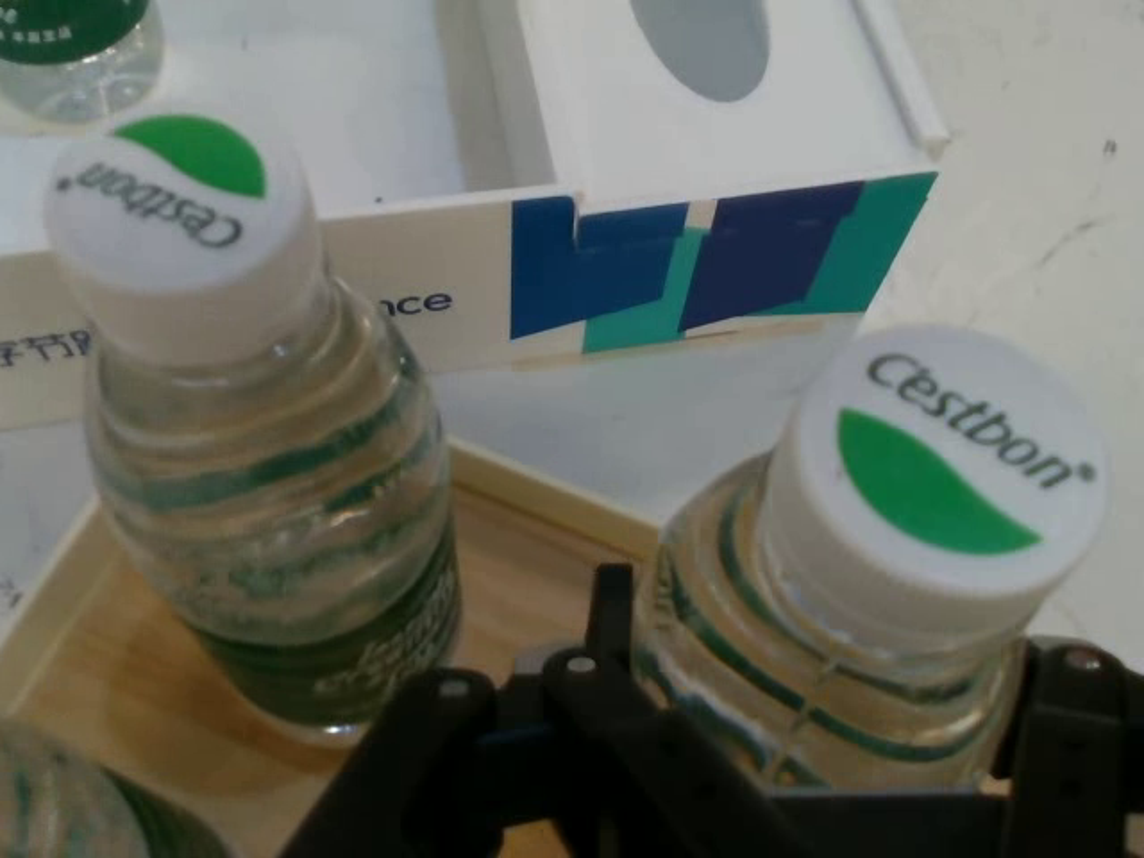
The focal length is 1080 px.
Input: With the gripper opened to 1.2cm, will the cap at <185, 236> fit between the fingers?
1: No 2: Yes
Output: 1: No
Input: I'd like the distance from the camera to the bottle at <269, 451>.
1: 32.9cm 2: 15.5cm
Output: 2: 15.5cm
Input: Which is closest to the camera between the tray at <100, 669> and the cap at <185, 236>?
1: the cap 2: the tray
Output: 1: the cap
